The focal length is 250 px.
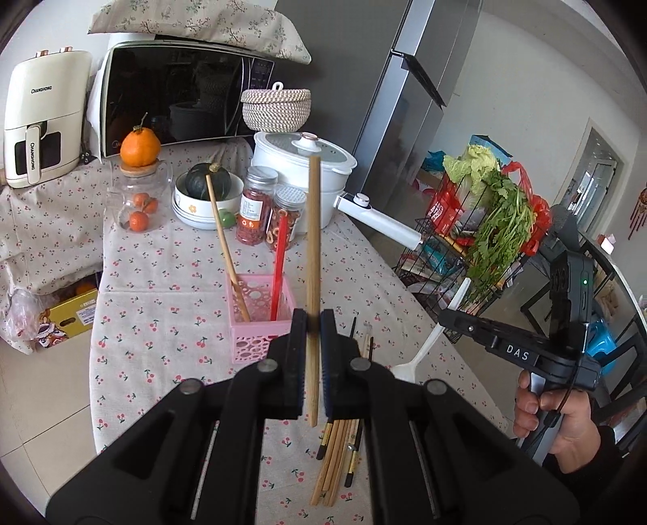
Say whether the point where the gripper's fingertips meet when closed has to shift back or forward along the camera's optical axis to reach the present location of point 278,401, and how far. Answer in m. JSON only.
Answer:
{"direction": "back", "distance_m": 0.066}

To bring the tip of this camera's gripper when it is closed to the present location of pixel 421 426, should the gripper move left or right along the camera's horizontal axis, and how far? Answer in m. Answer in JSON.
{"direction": "right", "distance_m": 0.034}

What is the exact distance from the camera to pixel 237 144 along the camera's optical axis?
0.707 metres

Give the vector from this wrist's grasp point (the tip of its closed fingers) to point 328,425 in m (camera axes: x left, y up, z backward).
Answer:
(-0.020, -0.179, -0.125)

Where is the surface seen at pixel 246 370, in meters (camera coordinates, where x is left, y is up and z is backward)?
(0.021, -0.038, -0.073)

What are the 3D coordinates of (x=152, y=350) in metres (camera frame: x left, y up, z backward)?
(0.213, -0.128, -0.262)

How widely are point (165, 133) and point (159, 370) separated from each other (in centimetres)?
50.4

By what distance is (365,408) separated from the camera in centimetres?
6.3

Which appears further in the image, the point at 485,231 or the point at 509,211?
the point at 485,231

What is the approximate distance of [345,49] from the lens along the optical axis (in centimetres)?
57.1

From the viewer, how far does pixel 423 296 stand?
65.3cm

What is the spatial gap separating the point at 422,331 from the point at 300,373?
16.87 inches

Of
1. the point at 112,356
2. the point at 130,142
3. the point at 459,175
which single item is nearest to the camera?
the point at 112,356

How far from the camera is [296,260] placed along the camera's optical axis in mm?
495

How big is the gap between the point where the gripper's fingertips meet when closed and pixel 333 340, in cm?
4.1

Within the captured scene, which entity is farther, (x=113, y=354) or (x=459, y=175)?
(x=459, y=175)

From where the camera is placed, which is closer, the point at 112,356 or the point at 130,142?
the point at 112,356

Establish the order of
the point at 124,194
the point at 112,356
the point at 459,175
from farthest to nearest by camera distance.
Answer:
the point at 459,175 → the point at 124,194 → the point at 112,356

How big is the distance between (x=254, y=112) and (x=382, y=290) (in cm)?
48.1

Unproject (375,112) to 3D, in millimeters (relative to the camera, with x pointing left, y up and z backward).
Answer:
(-182, 411, -620)

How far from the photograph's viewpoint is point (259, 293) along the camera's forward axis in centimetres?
31.5

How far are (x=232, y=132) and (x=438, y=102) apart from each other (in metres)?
0.960

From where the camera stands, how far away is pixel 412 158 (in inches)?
42.13

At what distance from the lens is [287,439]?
23.3cm

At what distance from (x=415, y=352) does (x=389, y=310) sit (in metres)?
0.100

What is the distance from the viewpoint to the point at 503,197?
34.5 centimetres

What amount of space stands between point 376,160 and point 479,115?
237.8cm
